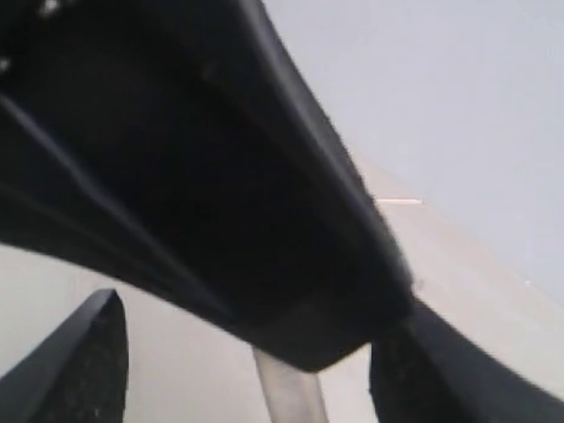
Prompt: Pixel 137,204 and pixel 546,30: which is further from the camera?
Response: Pixel 546,30

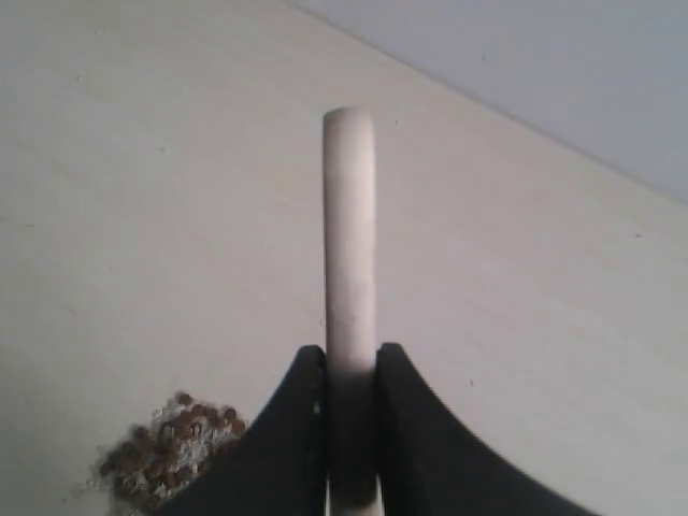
Prompt: Pixel 124,125 and pixel 291,436: which is further from the camera?
Response: Pixel 124,125

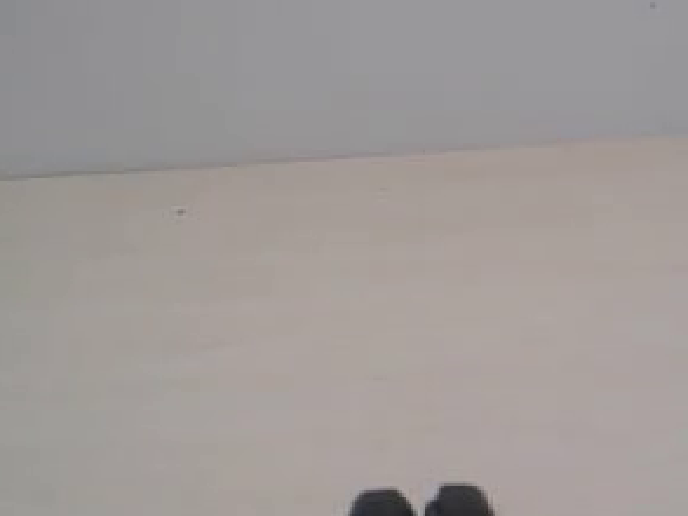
Prompt: Pixel 125,50 and pixel 672,451: which is further from the camera?
Response: Pixel 125,50

